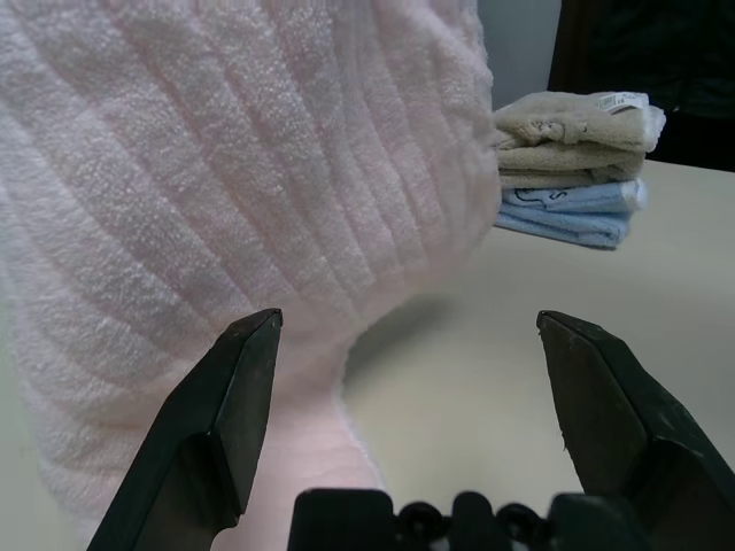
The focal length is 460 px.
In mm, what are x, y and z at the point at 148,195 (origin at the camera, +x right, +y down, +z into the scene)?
(-64, -24, 131)

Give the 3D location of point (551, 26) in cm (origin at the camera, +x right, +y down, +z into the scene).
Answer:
(59.3, -80.8, 143.8)

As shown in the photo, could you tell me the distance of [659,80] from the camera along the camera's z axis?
1036 millimetres

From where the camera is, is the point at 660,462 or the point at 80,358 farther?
the point at 80,358

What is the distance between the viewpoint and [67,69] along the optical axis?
0.116 meters

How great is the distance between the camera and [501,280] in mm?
334

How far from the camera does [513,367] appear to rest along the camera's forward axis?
254mm

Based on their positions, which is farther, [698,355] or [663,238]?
[663,238]

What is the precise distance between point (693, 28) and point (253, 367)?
1.243 metres

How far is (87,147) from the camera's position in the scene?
0.398ft

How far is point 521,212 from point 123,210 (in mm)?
338

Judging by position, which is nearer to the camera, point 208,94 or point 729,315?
point 208,94

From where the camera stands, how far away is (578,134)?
1.126 ft

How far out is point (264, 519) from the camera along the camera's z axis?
179 millimetres

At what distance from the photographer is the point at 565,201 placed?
36.9 cm

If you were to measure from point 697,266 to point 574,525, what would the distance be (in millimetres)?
367

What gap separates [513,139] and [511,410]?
24.1 centimetres

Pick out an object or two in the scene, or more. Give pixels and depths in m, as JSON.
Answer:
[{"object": "towel", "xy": [231, 185], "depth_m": 0.148}]
